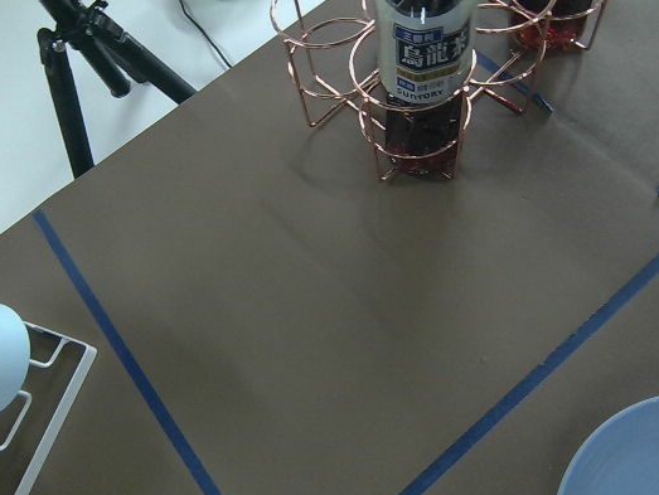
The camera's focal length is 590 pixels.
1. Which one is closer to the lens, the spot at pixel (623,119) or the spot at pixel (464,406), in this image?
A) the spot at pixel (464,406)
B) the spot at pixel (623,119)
A
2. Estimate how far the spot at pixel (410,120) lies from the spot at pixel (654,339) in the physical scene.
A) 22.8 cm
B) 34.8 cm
A
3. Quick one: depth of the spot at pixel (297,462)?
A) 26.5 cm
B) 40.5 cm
B
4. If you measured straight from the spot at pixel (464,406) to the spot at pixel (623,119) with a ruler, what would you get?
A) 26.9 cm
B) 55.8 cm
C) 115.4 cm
A
